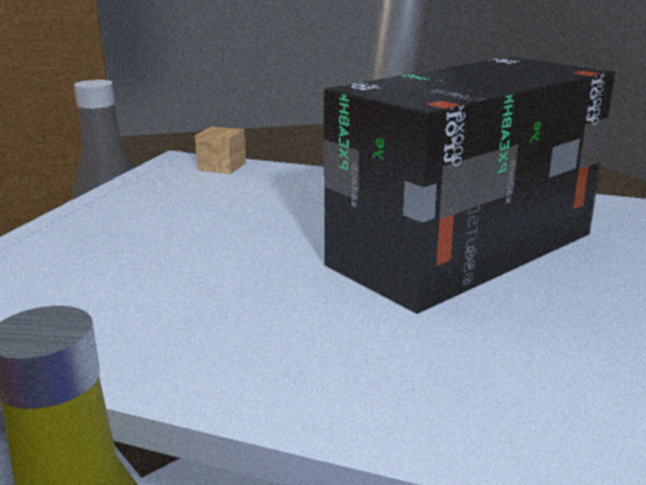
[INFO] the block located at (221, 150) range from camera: 0.517 metres
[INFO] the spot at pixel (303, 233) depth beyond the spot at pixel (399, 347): 0.115 metres
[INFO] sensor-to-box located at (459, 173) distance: 0.313 metres
